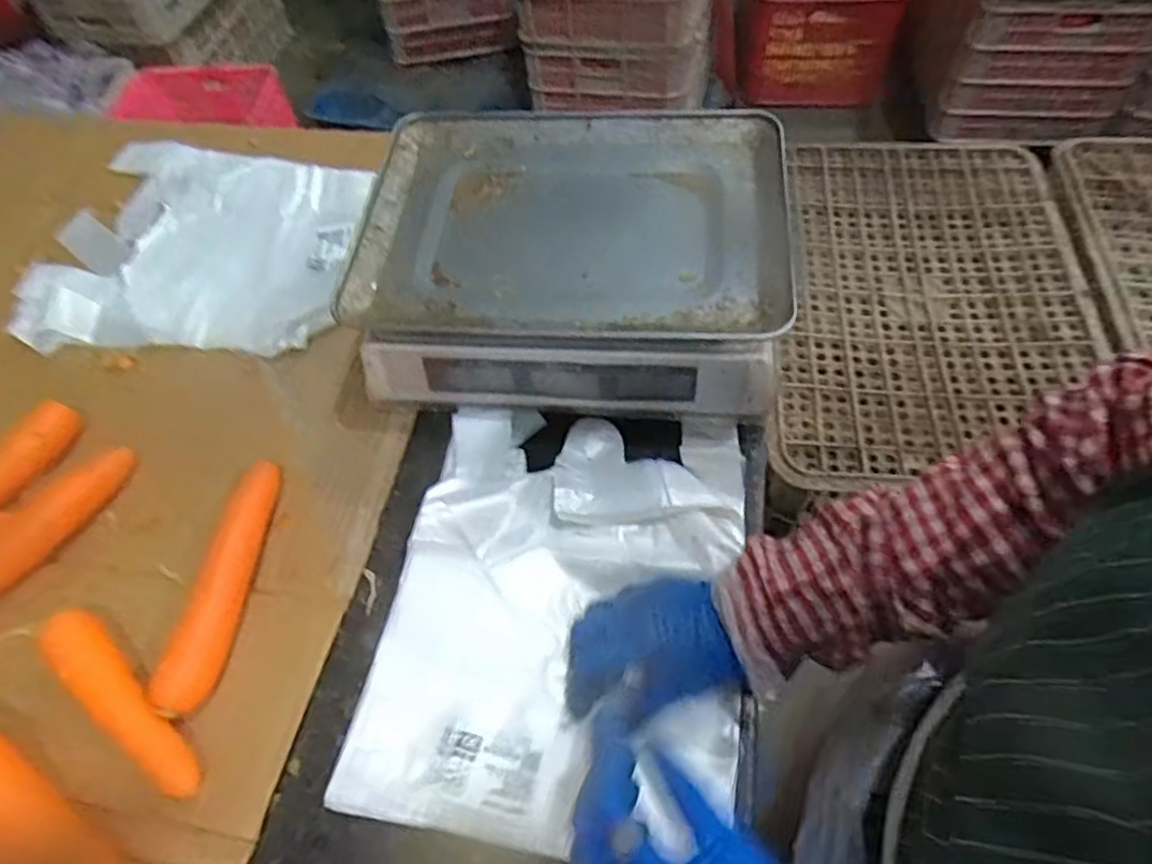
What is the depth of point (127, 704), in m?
0.418
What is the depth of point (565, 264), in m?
0.505
